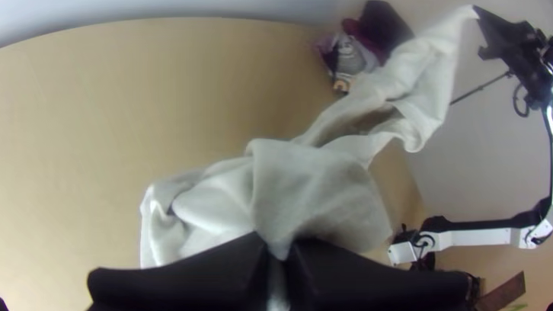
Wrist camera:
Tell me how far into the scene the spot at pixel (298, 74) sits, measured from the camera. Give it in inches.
24.3 in

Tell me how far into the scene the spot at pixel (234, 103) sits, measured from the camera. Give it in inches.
18.4 in

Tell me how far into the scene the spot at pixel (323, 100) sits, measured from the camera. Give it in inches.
24.9 in

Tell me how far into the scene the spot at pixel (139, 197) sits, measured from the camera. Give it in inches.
12.2 in

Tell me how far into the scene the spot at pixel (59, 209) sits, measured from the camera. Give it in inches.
9.4 in

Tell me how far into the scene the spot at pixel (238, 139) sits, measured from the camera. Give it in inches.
17.4 in

